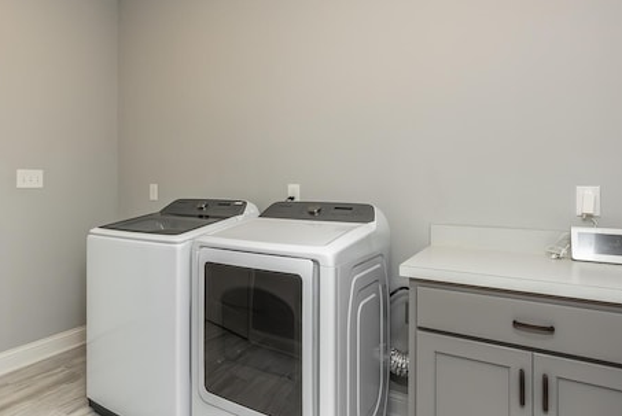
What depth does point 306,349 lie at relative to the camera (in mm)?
1493

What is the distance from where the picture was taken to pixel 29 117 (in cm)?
245

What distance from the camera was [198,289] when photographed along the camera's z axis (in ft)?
5.63

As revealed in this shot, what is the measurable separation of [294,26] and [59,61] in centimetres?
167

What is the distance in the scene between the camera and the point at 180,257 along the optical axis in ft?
5.61

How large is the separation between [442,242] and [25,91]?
265cm

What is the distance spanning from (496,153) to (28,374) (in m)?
2.93

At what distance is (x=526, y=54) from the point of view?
1821 millimetres

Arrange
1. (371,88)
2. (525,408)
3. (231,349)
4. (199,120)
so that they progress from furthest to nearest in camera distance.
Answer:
(199,120)
(371,88)
(231,349)
(525,408)

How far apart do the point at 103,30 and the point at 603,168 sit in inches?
126

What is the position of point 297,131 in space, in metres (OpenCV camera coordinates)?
(-0.09, -0.45, 2.34)

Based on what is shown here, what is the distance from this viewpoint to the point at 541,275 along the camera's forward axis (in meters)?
1.41

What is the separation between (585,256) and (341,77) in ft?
4.42

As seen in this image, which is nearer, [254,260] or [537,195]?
[254,260]

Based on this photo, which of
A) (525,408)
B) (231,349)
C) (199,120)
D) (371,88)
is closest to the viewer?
(525,408)

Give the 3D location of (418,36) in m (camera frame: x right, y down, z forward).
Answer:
(0.52, -0.85, 2.02)

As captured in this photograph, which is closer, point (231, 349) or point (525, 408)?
point (525, 408)

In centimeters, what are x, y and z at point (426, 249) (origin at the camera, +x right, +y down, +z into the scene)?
(51, 18, 194)

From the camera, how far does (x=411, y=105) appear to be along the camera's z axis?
6.72 feet

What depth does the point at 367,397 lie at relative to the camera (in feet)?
5.85

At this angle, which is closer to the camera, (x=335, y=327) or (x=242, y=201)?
(x=335, y=327)

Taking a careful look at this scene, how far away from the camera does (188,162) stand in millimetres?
2729

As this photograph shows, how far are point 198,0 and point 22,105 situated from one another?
1.34 metres
